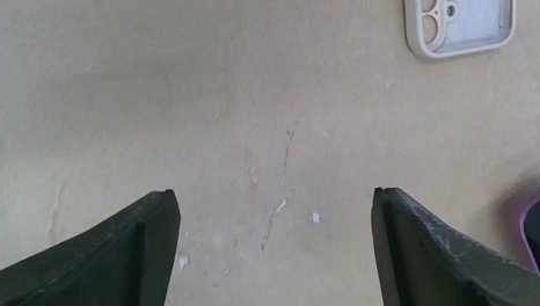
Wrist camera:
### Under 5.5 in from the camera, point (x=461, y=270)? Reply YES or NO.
YES

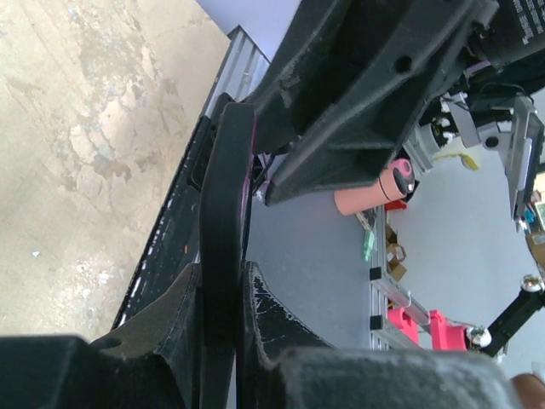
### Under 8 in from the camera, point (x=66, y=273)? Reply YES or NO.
NO

